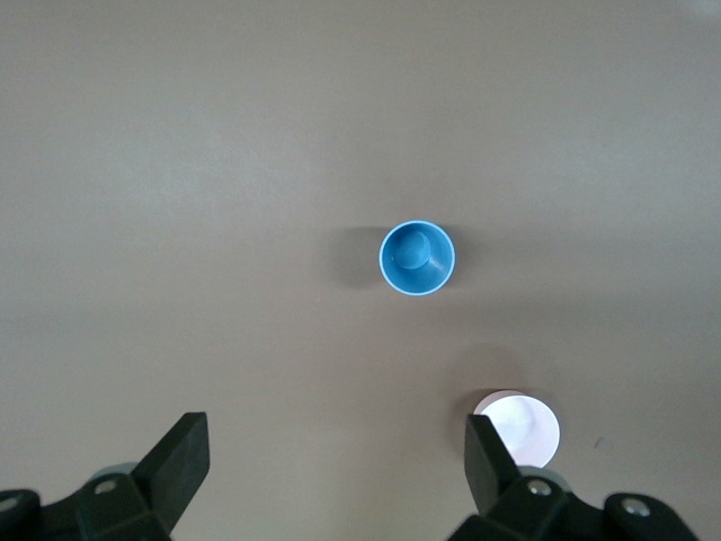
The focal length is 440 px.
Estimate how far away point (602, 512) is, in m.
0.102
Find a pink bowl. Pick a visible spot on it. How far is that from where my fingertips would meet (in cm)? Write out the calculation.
Where the fingertips would meet: at (336, 440), depth: about 16.4 cm
Pink bowl: at (521, 428), depth: about 61.3 cm
Forward = object depth - fingertip depth = 61.3 - 16.4 = 44.9 cm
Right of the fingertips: about 23.2 cm
Down from the fingertips: about 15.4 cm
Straight-line distance = sqrt(forward^2 + right^2 + down^2) = sqrt(44.9^2 + 23.2^2 + 15.4^2) = 52.8 cm
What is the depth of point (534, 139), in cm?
56.1
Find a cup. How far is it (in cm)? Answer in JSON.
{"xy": [417, 257], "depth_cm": 57.9}
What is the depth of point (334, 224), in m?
0.580
